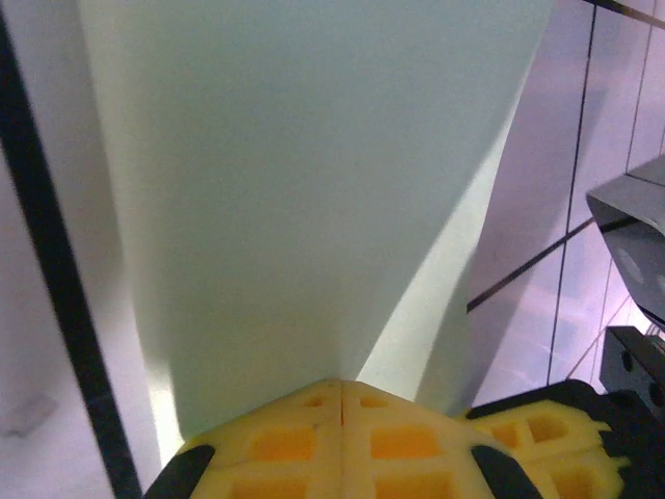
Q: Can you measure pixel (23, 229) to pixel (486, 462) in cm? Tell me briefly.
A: I'd say 7.0 centimetres.
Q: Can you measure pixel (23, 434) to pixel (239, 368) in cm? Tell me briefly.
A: I'd say 3.2 centimetres.
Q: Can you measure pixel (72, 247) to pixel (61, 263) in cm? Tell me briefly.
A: I'd say 0.2 centimetres.
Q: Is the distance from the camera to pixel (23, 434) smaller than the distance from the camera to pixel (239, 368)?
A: yes
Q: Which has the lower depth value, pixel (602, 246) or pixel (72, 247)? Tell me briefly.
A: Pixel (72, 247), I think.
